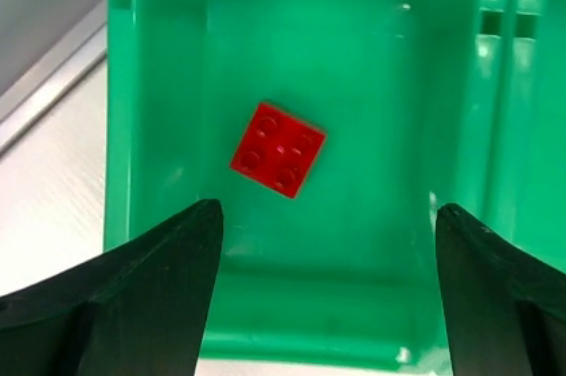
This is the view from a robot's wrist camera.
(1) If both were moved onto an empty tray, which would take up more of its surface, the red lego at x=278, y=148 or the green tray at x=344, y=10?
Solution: The green tray
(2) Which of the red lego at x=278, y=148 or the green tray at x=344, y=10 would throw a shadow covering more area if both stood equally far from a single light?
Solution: The green tray
